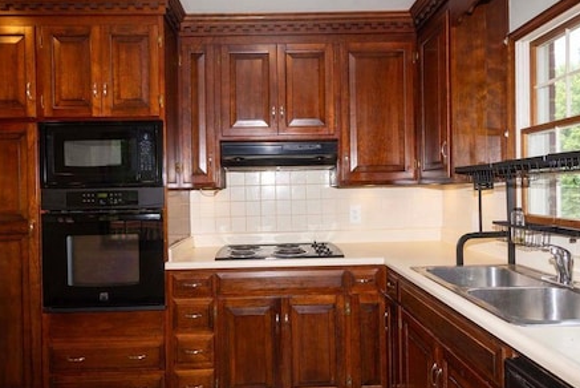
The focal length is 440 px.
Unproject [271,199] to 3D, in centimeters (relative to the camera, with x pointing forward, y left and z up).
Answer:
(309, 13, -4)

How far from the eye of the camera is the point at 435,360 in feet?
5.84

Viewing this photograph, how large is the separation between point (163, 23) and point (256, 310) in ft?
5.47

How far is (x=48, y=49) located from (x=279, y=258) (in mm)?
1706

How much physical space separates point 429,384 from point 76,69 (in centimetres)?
234

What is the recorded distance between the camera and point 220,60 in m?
2.70

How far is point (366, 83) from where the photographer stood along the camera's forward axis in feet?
9.05

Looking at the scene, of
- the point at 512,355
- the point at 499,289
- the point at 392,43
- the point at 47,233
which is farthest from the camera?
the point at 392,43

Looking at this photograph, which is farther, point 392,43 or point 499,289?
point 392,43

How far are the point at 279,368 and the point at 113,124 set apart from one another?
1636mm

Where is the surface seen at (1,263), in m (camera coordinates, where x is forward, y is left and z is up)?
(2.36, 1.58, -0.38)

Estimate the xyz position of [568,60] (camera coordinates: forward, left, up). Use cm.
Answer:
(204, -126, 60)

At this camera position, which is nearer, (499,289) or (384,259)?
(499,289)

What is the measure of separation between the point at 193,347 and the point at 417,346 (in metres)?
1.20

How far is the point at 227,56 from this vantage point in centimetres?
271

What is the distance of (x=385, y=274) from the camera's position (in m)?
2.50

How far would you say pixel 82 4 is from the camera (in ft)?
7.66

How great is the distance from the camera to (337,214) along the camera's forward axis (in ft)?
10.3

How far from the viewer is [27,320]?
2.36m

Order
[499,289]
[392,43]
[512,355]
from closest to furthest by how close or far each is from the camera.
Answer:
[512,355] → [499,289] → [392,43]

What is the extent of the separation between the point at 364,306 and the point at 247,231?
991 millimetres

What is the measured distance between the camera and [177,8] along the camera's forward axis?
251 cm
